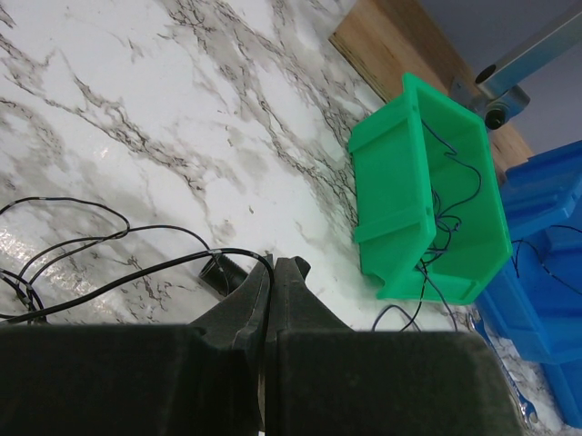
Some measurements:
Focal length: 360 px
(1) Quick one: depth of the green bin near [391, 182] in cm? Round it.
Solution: 29 centimetres.
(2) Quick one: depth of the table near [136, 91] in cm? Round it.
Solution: 24 centimetres.
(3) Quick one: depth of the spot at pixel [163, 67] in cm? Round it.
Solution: 25 centimetres.
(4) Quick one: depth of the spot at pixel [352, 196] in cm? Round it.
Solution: 33 centimetres.
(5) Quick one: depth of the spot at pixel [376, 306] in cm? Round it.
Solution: 31 centimetres.
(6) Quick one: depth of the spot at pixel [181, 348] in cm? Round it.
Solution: 3 centimetres.
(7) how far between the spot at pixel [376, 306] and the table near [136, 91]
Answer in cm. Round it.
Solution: 25 centimetres.
